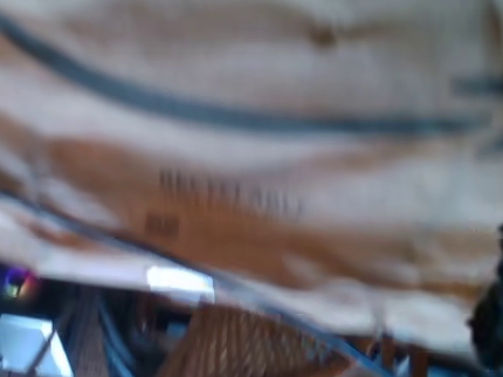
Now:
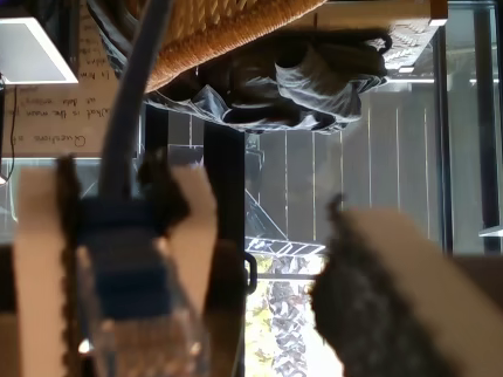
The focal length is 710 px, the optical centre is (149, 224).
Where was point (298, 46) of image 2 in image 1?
out of view
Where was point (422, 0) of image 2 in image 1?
[405, 373]
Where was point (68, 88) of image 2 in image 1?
out of view
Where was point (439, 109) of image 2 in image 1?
out of view
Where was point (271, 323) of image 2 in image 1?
out of view
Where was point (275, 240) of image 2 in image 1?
out of view
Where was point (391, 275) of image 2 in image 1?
on the gripper
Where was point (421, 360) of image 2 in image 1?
on the gripper
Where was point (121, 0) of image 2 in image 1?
[131, 317]
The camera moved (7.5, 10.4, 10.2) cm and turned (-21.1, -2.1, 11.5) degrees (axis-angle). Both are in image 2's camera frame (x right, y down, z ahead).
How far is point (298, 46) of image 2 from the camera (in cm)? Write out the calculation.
Match in image 1: out of view, so can't triangulate
Depth by eye ≈ 189.6 cm
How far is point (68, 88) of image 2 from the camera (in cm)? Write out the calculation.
Match in image 1: out of view, so can't triangulate
Depth by eye ≈ 240.3 cm
